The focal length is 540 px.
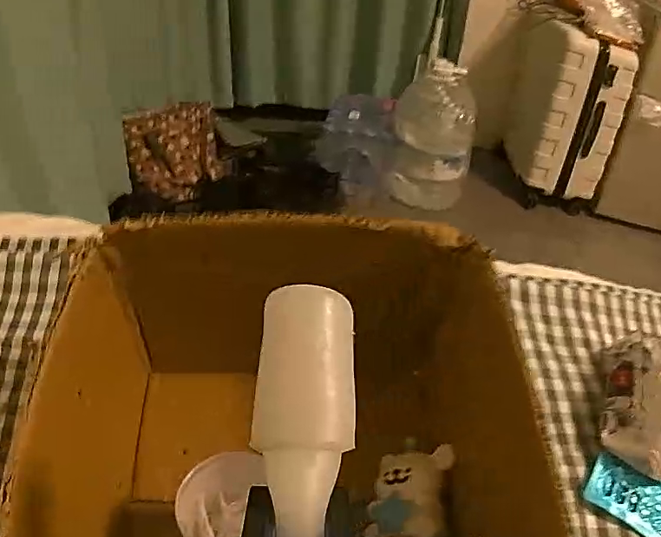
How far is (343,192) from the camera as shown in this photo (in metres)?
1.61

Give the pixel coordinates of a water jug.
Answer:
(433, 140)

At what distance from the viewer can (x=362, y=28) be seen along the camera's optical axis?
5.976 feet

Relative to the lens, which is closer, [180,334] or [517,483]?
[517,483]

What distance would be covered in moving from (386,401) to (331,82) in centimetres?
179.6

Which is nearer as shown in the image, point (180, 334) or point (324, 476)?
point (324, 476)

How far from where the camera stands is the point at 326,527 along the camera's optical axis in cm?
9.6

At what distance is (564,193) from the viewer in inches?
66.23

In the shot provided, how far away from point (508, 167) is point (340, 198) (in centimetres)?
72.8

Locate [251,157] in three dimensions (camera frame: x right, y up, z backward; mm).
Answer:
(-241, 354, -1648)

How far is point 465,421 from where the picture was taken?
0.29m

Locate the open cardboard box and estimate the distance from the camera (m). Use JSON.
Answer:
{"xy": [524, 400], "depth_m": 0.224}

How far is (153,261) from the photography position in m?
0.29

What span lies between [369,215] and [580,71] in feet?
2.61

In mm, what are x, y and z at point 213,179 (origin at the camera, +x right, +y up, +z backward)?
(-324, 259, -1477)

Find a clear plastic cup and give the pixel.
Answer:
(207,508)

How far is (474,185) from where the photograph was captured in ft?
5.81

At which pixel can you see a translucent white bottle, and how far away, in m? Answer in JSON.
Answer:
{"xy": [304, 382], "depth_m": 0.115}

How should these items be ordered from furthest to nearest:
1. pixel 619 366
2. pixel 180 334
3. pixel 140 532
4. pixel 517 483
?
1. pixel 619 366
2. pixel 180 334
3. pixel 140 532
4. pixel 517 483

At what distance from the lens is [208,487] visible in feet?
0.78

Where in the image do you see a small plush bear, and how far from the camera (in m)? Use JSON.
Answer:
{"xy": [407, 482], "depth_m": 0.287}

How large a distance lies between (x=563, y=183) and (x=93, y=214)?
141.7cm

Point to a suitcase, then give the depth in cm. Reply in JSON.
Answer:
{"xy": [572, 121], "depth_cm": 150.7}
